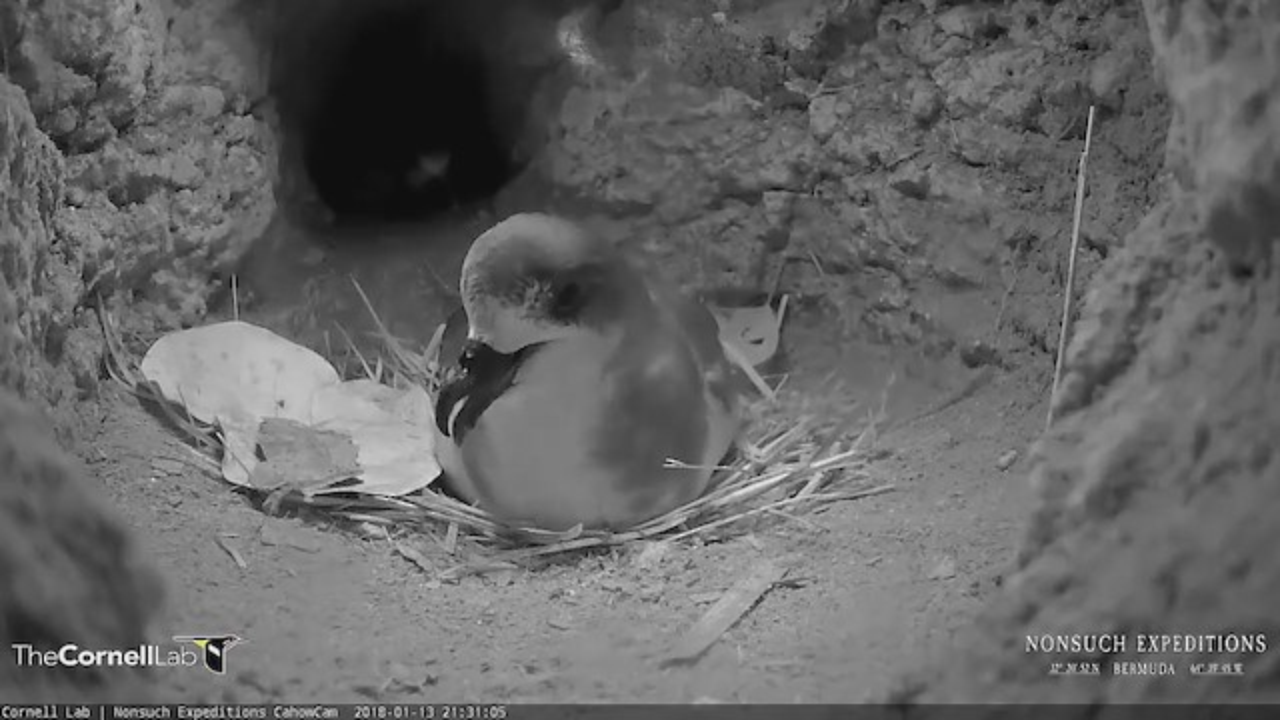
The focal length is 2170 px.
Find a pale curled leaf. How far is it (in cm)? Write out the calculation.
Position in the image: (237, 373)
Edge pixels: (143, 363), (335, 383)
Size in the image = √((335 - 143)² + (383 - 363)²) = 193 px
Physical size ≈ 8.5 cm
Distance from the camera = focal length · physical size / size in the image = 2170 · 8.5 / 193 = 95.6 cm
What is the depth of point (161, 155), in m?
0.963
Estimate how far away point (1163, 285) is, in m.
0.698
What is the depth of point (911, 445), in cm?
92.8
